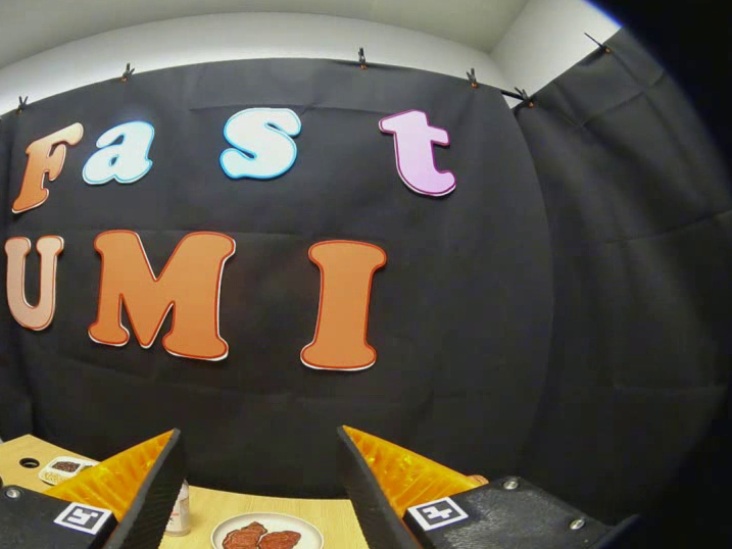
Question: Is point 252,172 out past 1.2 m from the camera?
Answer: no

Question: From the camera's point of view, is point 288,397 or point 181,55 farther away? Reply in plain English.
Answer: In this photo, of point 181,55 and point 288,397, the more distant one is point 181,55.

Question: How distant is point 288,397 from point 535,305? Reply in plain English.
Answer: The distance of point 535,305 from point 288,397 is about 0.647 m.

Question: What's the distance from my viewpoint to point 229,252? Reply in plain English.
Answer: The z-distance from the camera to point 229,252 is 0.634 m.

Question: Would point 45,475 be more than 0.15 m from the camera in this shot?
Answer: yes

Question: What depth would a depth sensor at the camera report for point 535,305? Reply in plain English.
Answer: The camera depth at point 535,305 is 0.764 m.

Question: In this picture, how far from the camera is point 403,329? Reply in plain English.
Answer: From the viewpoint of this photo, point 403,329 is 0.690 m away.

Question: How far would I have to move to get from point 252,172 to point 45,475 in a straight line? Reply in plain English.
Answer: Taking depth into account, point 252,172 and point 45,475 are 0.949 m apart.

